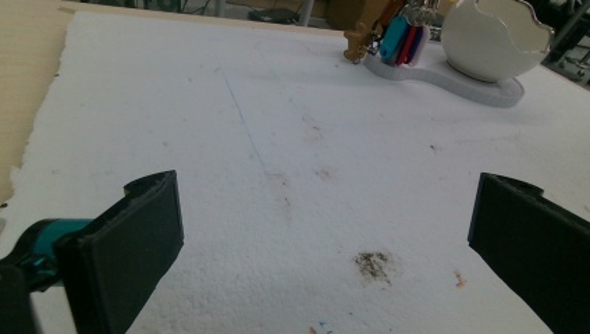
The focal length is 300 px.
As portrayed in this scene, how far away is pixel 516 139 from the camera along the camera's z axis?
342 mm

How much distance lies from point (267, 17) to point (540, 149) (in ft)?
7.213

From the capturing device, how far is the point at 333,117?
11.07 inches

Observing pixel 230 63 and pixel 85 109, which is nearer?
pixel 85 109

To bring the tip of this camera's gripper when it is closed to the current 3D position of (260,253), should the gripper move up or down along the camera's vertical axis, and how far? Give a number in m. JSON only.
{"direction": "down", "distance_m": 0.040}

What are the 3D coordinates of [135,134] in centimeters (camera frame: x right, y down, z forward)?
(-11.0, -2.3, 20.7)

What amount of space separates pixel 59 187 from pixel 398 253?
0.655 feet

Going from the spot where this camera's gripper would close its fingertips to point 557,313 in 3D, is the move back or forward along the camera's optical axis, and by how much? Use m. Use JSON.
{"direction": "back", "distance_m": 0.050}

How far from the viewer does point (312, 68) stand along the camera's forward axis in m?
0.346

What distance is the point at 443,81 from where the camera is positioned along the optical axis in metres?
0.394

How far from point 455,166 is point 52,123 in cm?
31.5

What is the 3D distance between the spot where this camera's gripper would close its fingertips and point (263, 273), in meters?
0.070

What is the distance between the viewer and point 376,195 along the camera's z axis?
220 mm

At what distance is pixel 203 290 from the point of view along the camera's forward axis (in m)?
0.144

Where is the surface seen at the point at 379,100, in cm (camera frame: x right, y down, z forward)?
(9.1, -7.2, 32.8)

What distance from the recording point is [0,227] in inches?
5.66

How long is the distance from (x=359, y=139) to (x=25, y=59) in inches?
12.06

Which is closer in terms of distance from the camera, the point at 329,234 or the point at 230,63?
the point at 329,234

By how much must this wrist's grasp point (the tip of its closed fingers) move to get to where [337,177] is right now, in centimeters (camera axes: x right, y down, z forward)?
(2.2, 0.0, 11.0)

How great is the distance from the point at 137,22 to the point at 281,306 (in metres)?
0.334

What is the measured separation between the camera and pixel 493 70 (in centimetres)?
38.4

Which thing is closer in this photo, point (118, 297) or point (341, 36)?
point (118, 297)

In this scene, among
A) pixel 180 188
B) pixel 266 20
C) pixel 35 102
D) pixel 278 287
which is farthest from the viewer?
pixel 266 20

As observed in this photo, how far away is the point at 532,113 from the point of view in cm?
41.3

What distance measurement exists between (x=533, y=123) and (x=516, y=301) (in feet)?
0.994

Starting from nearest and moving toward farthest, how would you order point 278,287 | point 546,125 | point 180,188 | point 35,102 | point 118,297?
point 118,297 → point 278,287 → point 180,188 → point 35,102 → point 546,125

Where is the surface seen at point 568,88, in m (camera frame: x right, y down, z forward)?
(0.494, -0.142, 0.542)
